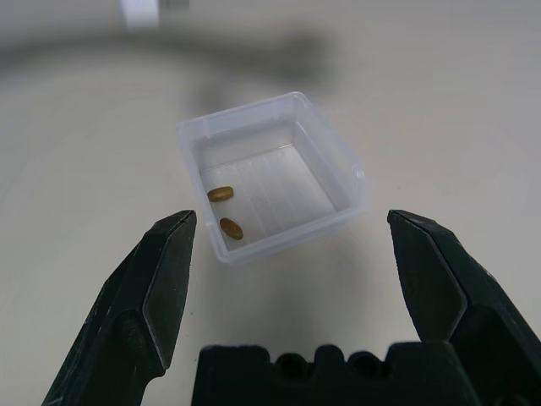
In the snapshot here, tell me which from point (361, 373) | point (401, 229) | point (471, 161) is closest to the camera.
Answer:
point (361, 373)

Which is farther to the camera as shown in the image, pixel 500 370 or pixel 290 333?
pixel 290 333

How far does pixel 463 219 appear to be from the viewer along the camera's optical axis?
23.4cm

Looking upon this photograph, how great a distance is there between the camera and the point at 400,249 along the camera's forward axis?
0.365 feet

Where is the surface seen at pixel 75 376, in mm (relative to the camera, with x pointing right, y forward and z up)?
(-36, 63, -33)

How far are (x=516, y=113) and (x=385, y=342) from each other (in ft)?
0.875

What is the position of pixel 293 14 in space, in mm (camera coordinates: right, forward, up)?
(43, 471, 269)

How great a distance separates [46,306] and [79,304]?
21 millimetres

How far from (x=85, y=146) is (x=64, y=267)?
0.421 ft

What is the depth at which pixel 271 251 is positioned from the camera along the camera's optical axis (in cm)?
22.1

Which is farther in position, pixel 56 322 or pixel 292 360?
pixel 56 322

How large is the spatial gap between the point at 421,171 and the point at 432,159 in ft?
0.062

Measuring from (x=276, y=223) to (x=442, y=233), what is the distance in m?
0.142

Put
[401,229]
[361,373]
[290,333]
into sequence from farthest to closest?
[290,333] → [401,229] → [361,373]

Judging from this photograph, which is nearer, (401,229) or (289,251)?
(401,229)

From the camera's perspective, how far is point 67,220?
247 millimetres

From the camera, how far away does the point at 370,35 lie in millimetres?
423

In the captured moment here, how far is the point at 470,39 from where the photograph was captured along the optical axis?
0.408m

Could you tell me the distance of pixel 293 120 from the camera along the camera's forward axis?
0.282 m

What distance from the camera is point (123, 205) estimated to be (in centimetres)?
25.4

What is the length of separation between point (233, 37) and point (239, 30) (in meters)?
0.021

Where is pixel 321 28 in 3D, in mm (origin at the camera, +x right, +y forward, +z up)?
(77, 440, 234)

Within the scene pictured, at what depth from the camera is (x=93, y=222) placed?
245 mm
